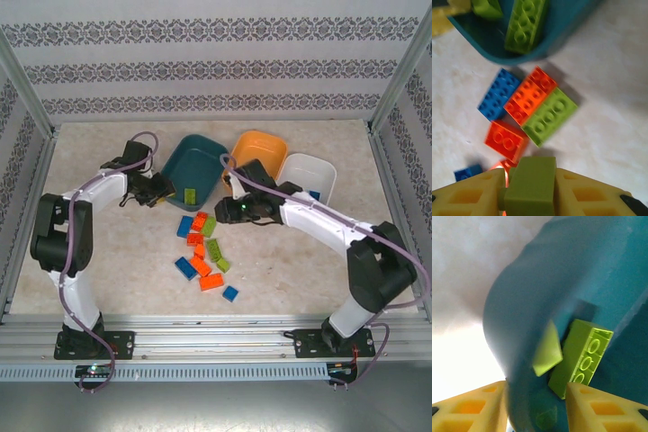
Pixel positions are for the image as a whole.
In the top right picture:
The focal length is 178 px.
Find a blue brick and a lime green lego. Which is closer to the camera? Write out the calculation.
Blue brick: pixel (499, 94), depth ≈ 21.4 cm
Lime green lego: pixel (530, 189), depth ≈ 7.2 cm
Comparison: 7.2 < 21.4
Closer to the camera: lime green lego
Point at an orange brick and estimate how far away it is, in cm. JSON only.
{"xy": [530, 95], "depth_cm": 19.7}
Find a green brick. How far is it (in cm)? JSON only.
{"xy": [550, 117], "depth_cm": 19.7}
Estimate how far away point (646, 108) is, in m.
0.17
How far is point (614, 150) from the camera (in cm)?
17.6
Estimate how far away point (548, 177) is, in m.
0.08
